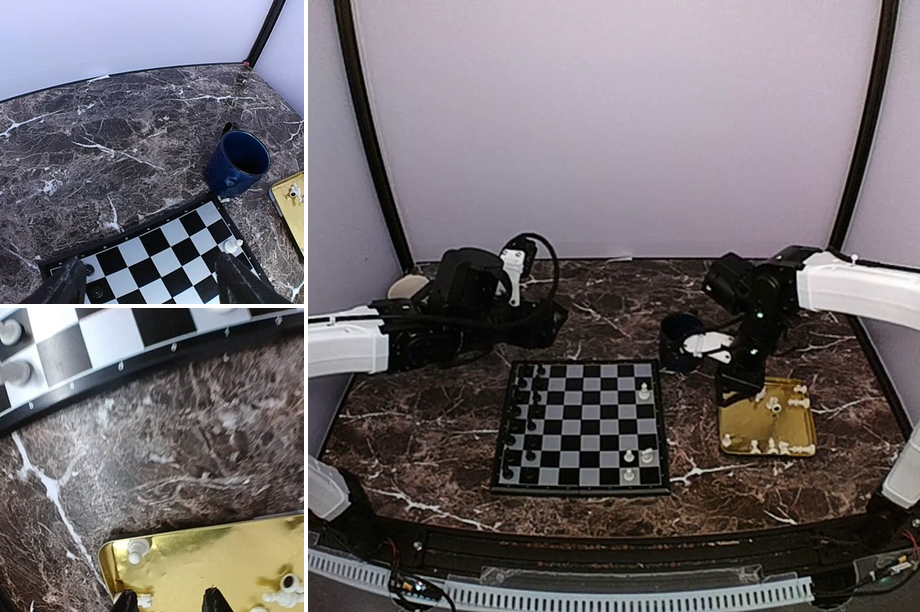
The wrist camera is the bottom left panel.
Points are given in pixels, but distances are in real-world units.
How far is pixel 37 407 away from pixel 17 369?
0.03 metres

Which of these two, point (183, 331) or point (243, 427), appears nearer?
point (183, 331)

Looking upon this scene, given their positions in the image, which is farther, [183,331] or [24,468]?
[24,468]

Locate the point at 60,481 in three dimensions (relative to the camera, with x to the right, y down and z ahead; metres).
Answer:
(-0.066, 0.015, 0.184)

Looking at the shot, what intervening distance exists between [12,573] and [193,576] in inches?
6.64

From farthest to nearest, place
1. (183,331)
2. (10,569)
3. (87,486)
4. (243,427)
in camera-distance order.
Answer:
1. (10,569)
2. (87,486)
3. (243,427)
4. (183,331)

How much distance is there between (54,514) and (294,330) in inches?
8.09

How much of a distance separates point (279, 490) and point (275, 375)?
0.08m

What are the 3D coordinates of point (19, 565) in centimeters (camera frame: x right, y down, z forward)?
(-12.3, 9.6, 21.1)

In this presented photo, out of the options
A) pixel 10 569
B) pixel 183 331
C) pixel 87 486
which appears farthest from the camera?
pixel 10 569

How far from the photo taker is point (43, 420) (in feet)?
0.57

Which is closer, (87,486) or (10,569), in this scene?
(87,486)

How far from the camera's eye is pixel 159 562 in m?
0.19

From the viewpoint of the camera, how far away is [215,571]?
0.601 ft

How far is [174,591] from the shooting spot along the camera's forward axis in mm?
191

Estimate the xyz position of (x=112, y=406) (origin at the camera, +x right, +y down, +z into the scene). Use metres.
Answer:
(-0.026, -0.034, 0.167)

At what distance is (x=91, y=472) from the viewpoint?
180 millimetres

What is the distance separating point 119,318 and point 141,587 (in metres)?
0.19

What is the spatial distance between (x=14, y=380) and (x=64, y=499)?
0.09 m

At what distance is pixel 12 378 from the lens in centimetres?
13.9

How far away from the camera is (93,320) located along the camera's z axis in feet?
0.46

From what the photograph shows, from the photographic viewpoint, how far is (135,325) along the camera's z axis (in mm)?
137

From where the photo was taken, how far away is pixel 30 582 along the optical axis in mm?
214
